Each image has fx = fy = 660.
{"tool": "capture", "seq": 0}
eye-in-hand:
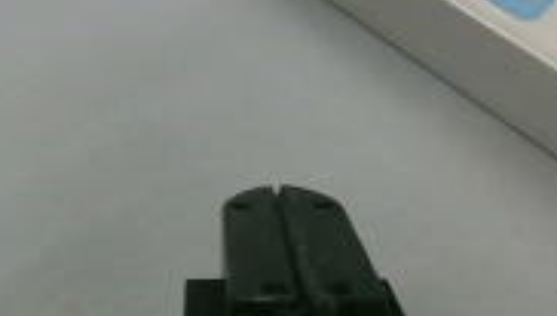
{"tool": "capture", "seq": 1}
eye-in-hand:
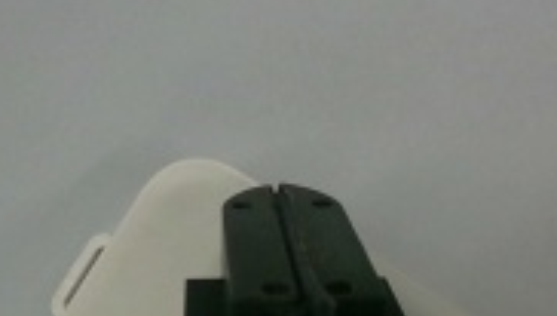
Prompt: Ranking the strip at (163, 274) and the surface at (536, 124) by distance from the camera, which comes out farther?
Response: The surface at (536, 124).

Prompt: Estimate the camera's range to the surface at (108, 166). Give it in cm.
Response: 14.5 centimeters.

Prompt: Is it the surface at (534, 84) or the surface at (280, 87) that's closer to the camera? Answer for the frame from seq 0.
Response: The surface at (534, 84).

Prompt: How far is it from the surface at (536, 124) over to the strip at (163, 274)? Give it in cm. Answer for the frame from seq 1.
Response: 8.6 centimeters.

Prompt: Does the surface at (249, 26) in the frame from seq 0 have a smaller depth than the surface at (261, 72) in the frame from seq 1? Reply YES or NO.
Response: NO.

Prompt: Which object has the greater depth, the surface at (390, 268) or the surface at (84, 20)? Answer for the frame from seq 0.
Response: The surface at (84, 20).

